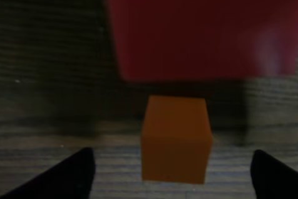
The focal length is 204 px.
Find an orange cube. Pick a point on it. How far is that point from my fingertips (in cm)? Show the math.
Where the fingertips would meet: pixel (170, 161), depth ≈ 9.6 cm
Orange cube: pixel (176, 139), depth ≈ 7.1 cm
Forward = object depth - fingertip depth = 7.1 - 9.6 = -2.5 cm
Right of the fingertips ≈ 0.2 cm
Down from the fingertips ≈ -1.7 cm
Distance = √(forward² + right² + down²) = √((-2.5)² + 0.2² + (-1.7)²) = 3.0 cm
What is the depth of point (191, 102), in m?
0.090
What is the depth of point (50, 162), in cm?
11.9
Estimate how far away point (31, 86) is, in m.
0.094
